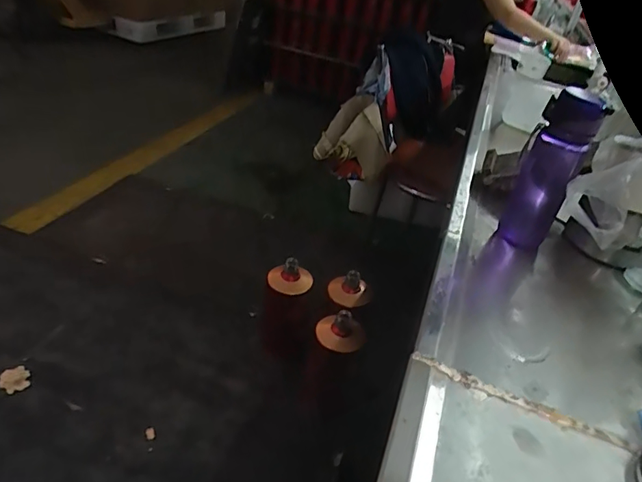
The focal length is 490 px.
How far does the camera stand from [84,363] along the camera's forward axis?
0.856 metres

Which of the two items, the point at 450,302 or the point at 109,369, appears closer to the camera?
the point at 450,302

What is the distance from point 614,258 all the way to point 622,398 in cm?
31.1

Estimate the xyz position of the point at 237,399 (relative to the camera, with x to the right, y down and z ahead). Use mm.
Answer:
(-144, 275, 844)

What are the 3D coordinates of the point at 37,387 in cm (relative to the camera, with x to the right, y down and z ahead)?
(-47.4, 24.4, 81.3)

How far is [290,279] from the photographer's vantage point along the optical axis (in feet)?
2.777

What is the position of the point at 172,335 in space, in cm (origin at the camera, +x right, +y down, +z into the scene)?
(-28.2, 18.0, 92.4)

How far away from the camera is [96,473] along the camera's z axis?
70.6cm

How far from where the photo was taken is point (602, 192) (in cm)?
66.4

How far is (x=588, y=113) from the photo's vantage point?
25.67 inches

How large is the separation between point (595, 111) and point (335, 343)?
488 mm

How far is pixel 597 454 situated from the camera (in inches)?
18.45

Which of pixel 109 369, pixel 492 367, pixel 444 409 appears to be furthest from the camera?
pixel 109 369

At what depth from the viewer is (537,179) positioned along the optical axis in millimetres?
695

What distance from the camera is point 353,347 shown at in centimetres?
76.2

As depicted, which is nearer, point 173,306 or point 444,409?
point 444,409

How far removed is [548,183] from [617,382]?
0.907 ft

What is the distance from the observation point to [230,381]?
866 mm

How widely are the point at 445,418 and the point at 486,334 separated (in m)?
0.164

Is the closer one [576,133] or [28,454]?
[576,133]

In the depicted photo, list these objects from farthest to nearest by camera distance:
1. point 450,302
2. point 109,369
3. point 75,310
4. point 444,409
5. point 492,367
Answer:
point 75,310 > point 109,369 > point 450,302 > point 492,367 > point 444,409

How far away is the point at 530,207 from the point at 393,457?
43.8cm

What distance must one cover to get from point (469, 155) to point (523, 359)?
574 millimetres
